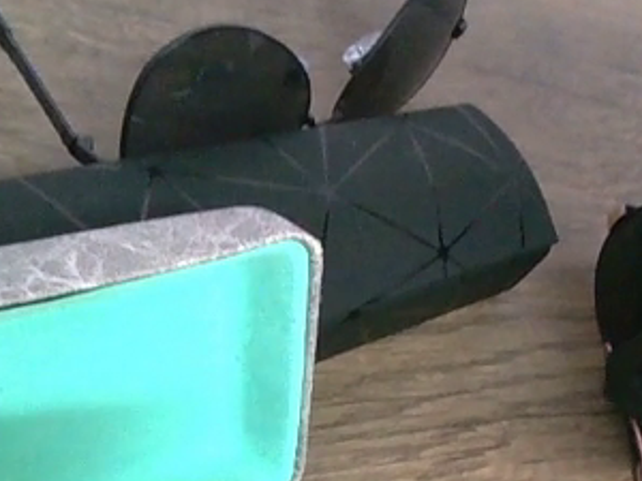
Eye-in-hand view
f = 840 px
* **distance from camera to the spot at pixel (523, 370):** 247 millimetres
* **depth of the spot at pixel (174, 315):** 159 millimetres
* **sensor-to-spot at pixel (621, 223) distance:** 269 millimetres
* **range the spot at pixel (174, 315) to the spot at pixel (33, 142):** 93 millimetres
* **direct distance the spot at pixel (621, 223)–the spot at pixel (371, 142):** 98 millimetres
* **the spot at pixel (456, 473) distance from viewpoint:** 218 millimetres
